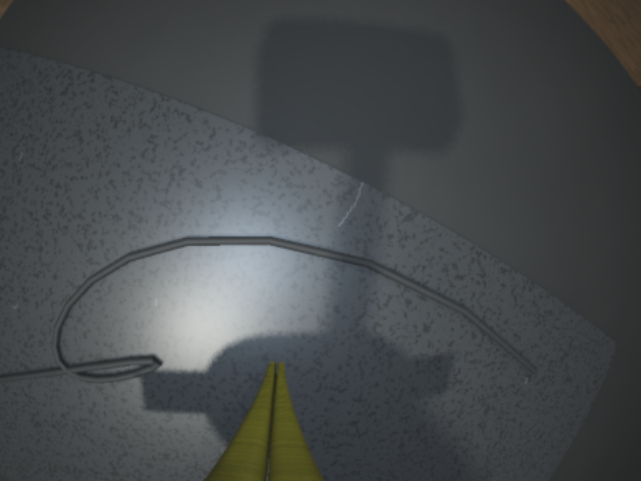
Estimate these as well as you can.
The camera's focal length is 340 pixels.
The z-distance from the camera to the spot at pixel (629,265) is 17.8 centimetres.
The direct distance between the spot at pixel (532,182) and the spot at pixel (530,373) works out to 10.7 centimetres.
Between the spot at pixel (335,213) and the spot at pixel (118,273), the distance is 9.4 centimetres.
Relative to the camera, the spot at pixel (532,182) sits at a depth of 15.7 centimetres.
In camera coordinates, the spot at pixel (418,345) has a depth of 14.4 centimetres.
For the spot at pixel (118,273) versus the spot at pixel (530,373), the deeper object is the spot at pixel (530,373).
From the spot at pixel (552,6) to the spot at pixel (418,345) it is 25.6 centimetres.
The spot at pixel (335,213) sits 13.6 centimetres from the camera.
